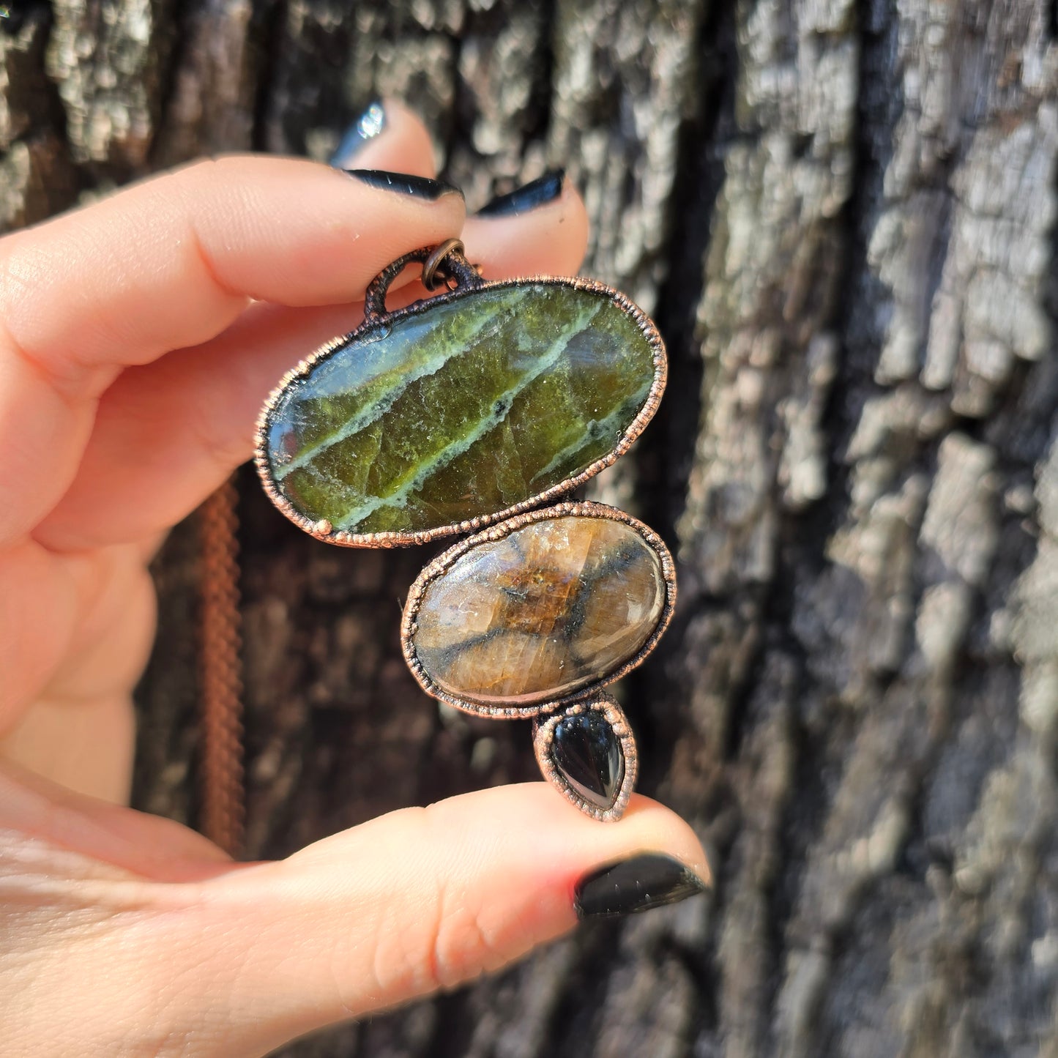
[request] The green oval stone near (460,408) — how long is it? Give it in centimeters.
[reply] 4.5 cm
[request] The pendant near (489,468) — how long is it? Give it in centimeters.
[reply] 6.7 cm
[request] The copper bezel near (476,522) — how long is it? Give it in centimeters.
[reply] 4.8 cm
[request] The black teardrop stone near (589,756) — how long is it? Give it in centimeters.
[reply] 1.1 cm
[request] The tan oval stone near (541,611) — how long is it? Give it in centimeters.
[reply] 2.9 cm
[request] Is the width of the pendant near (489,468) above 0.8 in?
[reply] yes
